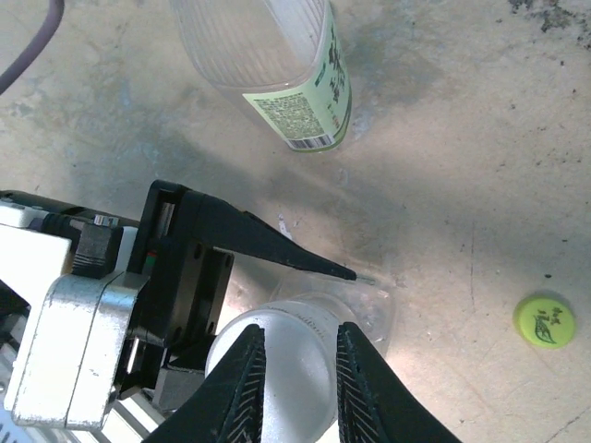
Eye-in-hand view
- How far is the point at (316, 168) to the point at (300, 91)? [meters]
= 0.112
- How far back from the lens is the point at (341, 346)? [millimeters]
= 90
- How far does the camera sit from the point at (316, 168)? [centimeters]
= 27.6
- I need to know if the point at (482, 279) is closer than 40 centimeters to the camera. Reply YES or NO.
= YES
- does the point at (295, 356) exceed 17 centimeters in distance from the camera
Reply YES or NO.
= NO
